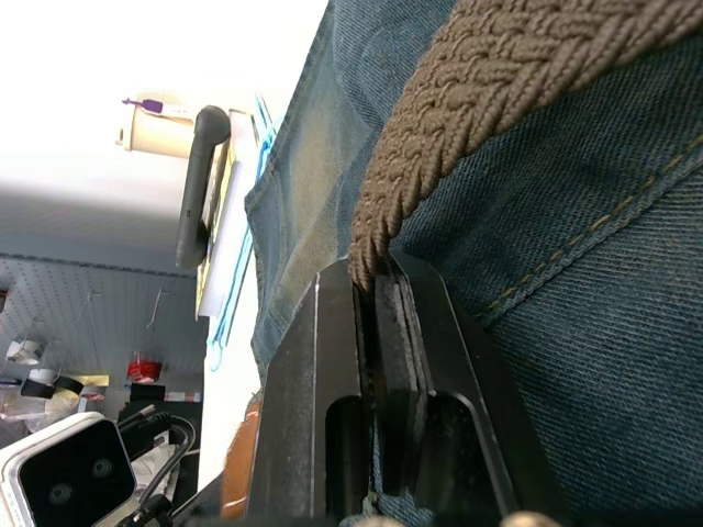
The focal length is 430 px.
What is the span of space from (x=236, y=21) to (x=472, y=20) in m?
0.65

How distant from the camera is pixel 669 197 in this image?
0.07 m

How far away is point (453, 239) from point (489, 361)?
43 millimetres

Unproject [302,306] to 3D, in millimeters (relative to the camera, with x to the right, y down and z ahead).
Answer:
(-6, 8, 71)

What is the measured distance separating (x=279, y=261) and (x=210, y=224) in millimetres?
294

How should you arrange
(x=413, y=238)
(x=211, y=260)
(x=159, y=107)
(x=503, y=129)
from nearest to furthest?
(x=503, y=129) → (x=413, y=238) → (x=211, y=260) → (x=159, y=107)

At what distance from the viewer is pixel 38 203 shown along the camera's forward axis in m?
0.87

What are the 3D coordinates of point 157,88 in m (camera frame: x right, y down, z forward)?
(-0.305, -0.290, 0.699)

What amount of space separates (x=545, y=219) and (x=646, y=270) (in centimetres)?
2.1

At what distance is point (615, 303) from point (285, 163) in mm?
309

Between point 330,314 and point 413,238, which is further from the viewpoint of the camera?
point 413,238

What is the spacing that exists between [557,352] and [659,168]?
3.7cm

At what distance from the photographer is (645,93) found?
0.229 feet

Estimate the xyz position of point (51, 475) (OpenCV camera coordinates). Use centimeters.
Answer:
(-12.2, 9.1, 17.7)

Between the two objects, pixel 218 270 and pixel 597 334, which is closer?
pixel 597 334

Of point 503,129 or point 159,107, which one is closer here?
point 503,129

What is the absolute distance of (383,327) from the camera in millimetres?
65

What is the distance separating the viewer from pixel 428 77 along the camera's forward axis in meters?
0.07

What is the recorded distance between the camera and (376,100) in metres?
0.14

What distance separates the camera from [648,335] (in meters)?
0.07

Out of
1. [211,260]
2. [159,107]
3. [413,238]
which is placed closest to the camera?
[413,238]

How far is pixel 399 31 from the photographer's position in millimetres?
131

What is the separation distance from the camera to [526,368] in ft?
0.28
